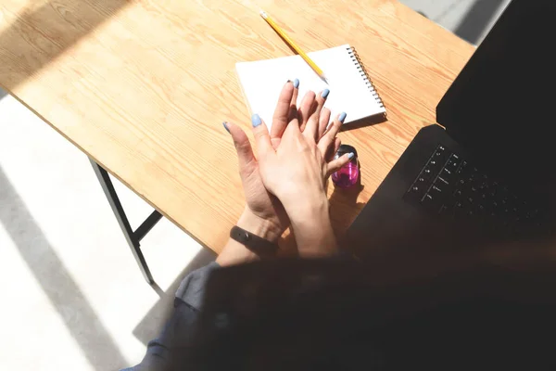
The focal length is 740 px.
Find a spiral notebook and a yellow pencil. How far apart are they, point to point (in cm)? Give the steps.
Spiral notebook: at (295, 67), depth ≈ 108.1 cm
Yellow pencil: at (293, 44), depth ≈ 109.5 cm
Gap across the image ≈ 3.5 cm
Depth gap = 109.5 − 108.1 = 1.4 cm
Total distance = √(gap across the image² + depth gap²) = √(3.5² + 1.4²) = 3.8 cm
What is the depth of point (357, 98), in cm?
106.0
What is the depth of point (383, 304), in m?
0.580
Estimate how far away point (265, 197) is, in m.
0.956
